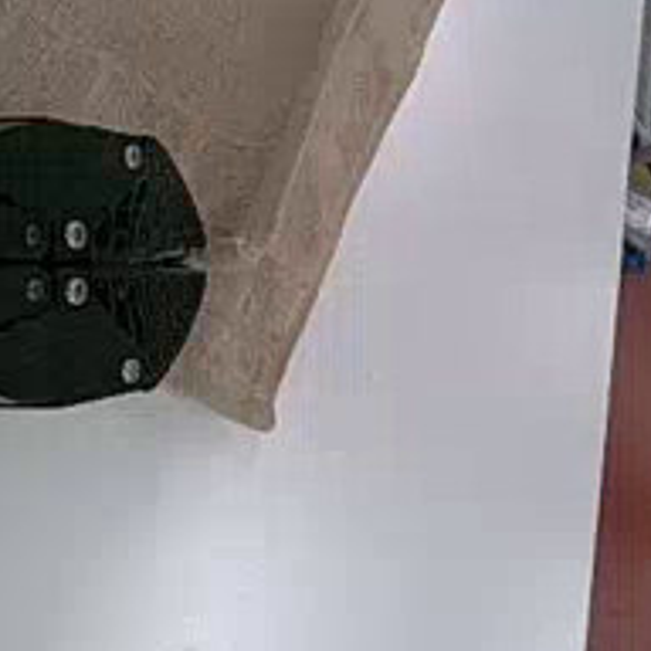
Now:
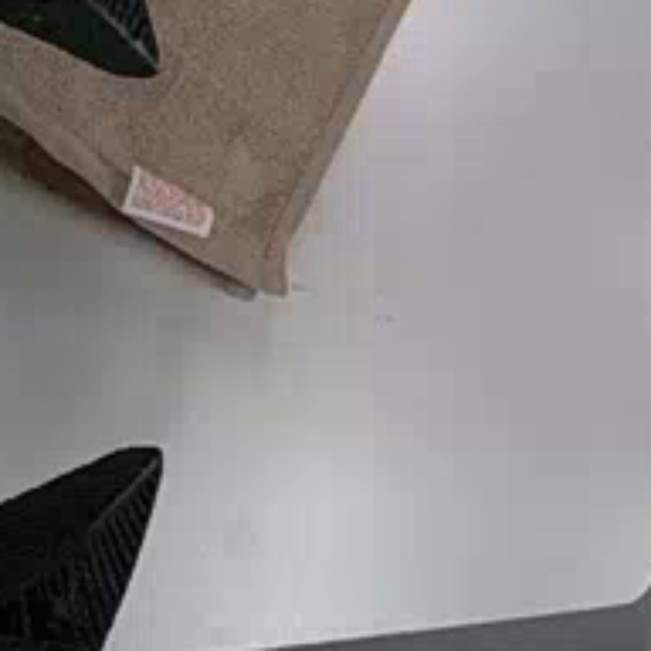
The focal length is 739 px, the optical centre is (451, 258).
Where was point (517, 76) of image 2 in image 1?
[472, 202]
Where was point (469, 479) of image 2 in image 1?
[407, 598]
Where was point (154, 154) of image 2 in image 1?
moved
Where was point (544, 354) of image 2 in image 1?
[483, 469]
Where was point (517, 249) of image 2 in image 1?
[463, 368]
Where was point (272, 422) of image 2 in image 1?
[223, 552]
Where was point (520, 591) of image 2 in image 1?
out of view
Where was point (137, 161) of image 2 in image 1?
moved
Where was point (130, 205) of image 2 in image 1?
moved
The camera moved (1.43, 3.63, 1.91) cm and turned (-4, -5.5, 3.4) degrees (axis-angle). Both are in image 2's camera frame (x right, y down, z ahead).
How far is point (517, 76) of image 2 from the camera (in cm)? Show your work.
In image 1: (472, 202)
Lens distortion: small
Corrected for the turn = (472, 202) rotated by (4, 5.5, -3.4) degrees = (539, 146)
Parallax in y = 146 - 76 = 70 px
Pixels from centre = 146 - 258 = -112 px
Depth = (focal length * move down - pixels from centre * move ahead) / parallax = (739 * 3.63 - (-112) * 1.91) / 70 = (2682.57 - (-213.92)) / 70 = 2896.49 / 70 = 41.4 cm
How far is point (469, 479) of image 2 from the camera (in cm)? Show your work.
In image 1: (407, 598)
Lens distortion: small
Corrected for the turn = (407, 598) rotated by (4, 5.5, -3.4) degrees = (496, 537)
Parallax in y = 537 - 479 = 58 px
Pixels from centre = 537 - 258 = 279 px
Depth = (focal length * move down - pixels from centre * move ahead) / parallax = (739 * 3.63 - 279 * 1.91) / 58 = (2682.57 - 532.89) / 58 = 2149.68 / 58 = 37.1 cm
